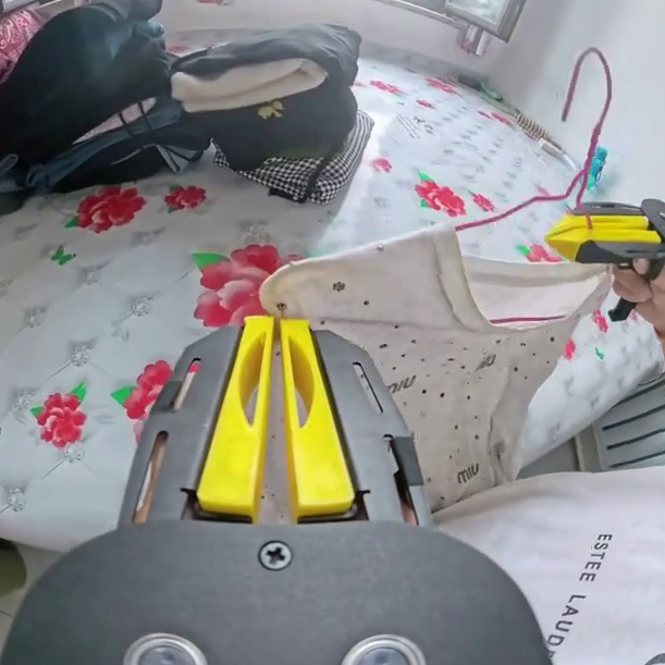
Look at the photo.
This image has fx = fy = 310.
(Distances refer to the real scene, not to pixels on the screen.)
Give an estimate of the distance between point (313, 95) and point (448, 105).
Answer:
approx 111.5 centimeters
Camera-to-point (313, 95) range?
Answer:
It's 43.8 centimeters away.
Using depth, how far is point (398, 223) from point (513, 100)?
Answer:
Roughly 185.8 centimeters.
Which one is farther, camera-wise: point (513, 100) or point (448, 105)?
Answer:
Point (513, 100) lies farther out.
